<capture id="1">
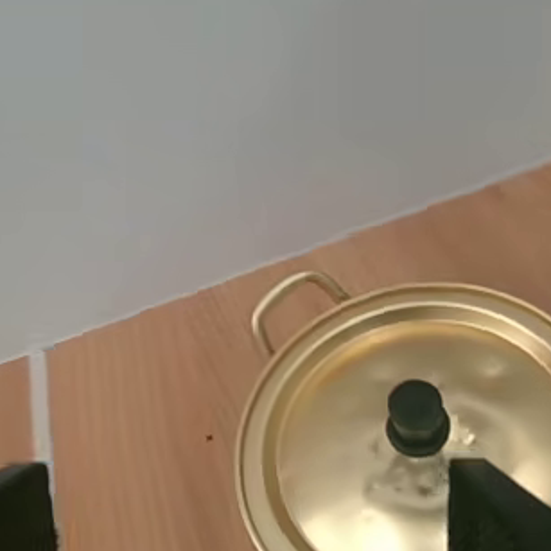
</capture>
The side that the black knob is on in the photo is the right.
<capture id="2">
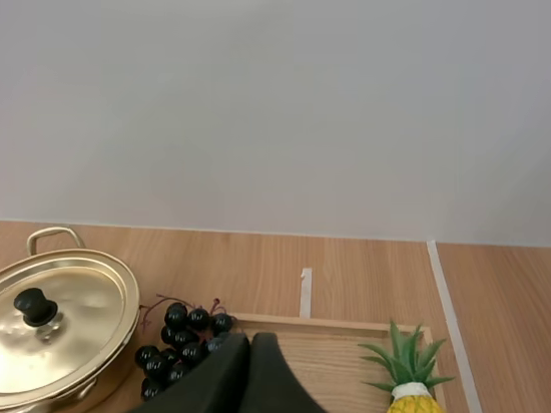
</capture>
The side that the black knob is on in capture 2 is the left.
